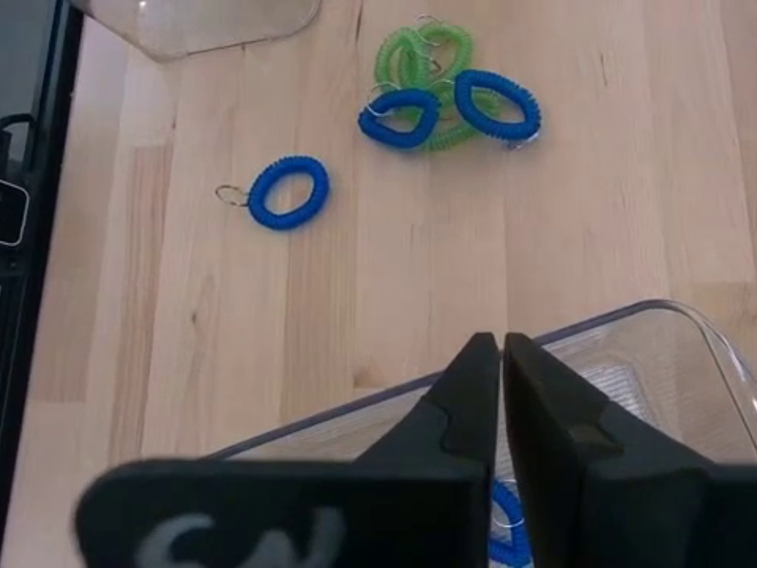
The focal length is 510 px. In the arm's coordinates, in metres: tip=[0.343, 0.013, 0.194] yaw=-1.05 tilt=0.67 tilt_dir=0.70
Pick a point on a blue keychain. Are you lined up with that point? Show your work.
Blue keychain: pixel (297, 164)
Where the gripper would land if lowered vertically: (516, 415)
Error right in the image: about -0.137 m
Error up in the image: about 0.161 m
Image right, in the arm's axes = (cos(yaw), sin(yaw)) = (cos(-1.05), sin(-1.05)) = (0.498, -0.867)
Image up, in the arm's axes = (-sin(yaw), cos(yaw)) = (0.867, 0.498)
Move = error right * image right + error up * image up = -0.137 * (0.498, -0.867) + 0.161 * (0.867, 0.498) = (0.071, 0.199) m
New position = tip + move = (0.343, 0.013) + (0.071, 0.199) = (0.414, 0.212) m
Distance to move = sqrt(0.071^2 + 0.199^2) = 0.211 m
Lined up (within 0.02 m)? 0.211 >= 0.02, so no
